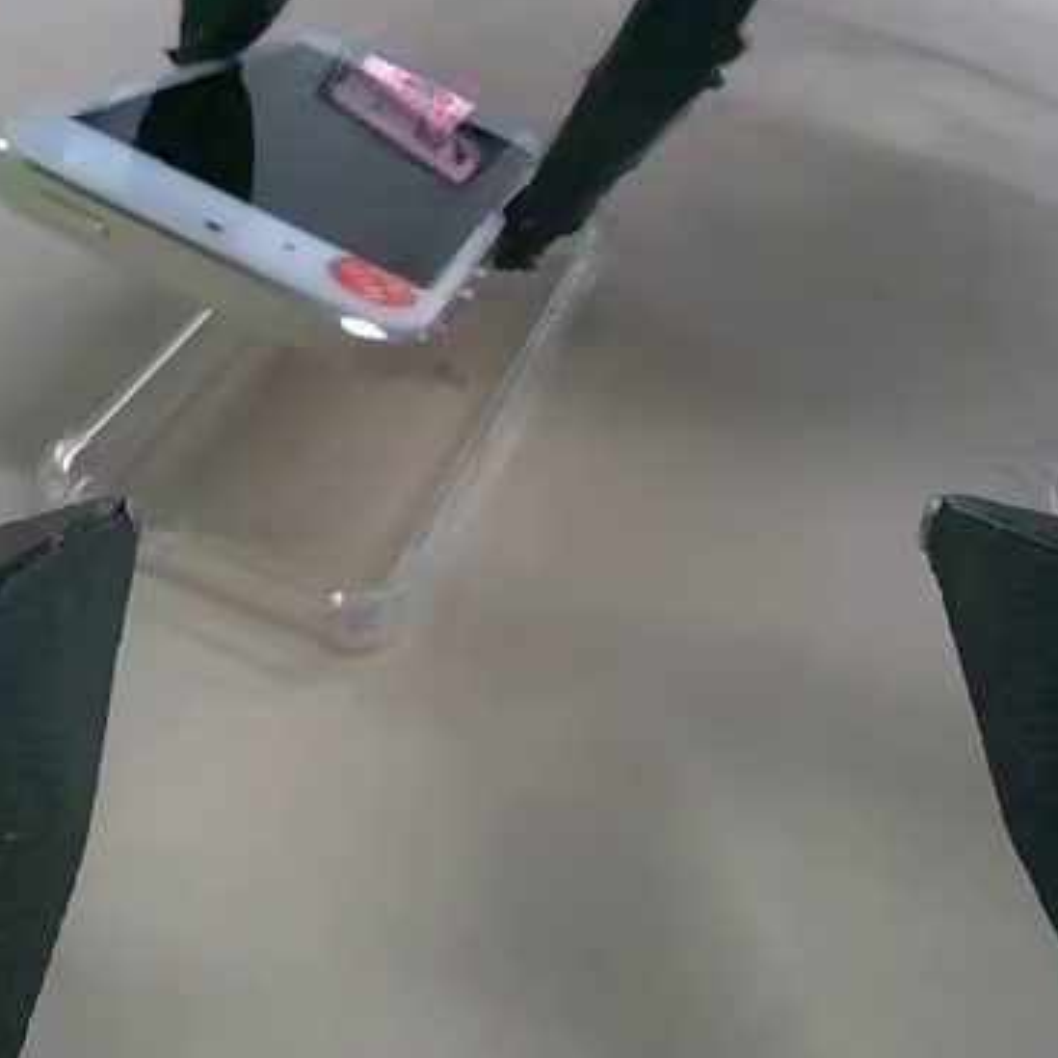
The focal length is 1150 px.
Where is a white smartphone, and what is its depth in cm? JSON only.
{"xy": [302, 183], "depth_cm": 17.3}
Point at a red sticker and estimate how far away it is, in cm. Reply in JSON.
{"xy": [359, 276], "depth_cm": 15.9}
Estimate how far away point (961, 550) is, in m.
0.095
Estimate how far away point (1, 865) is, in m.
0.071
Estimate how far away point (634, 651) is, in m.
0.153
